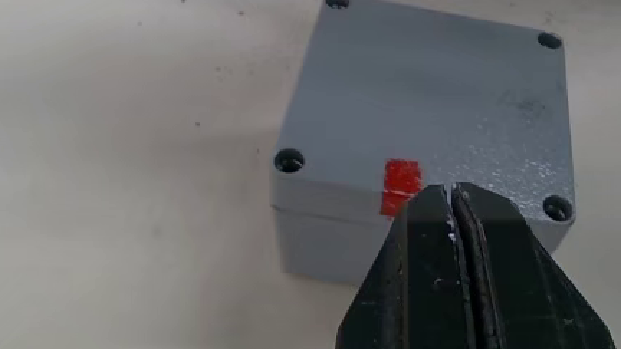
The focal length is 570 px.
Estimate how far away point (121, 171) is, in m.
0.188
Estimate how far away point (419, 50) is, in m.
0.166
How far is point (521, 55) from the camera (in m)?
0.171
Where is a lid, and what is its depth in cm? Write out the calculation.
Position in the image: (430, 94)
Endpoints: (290, 102), (568, 122)
Size in pixels = sqrt((568 - 290)^2 + (122 - 102)^2) = 279 px
True size ≈ 7.6 cm
Distance = focal length * true size / size in pixels = 570 * 7.6 / 279 = 15.5 cm
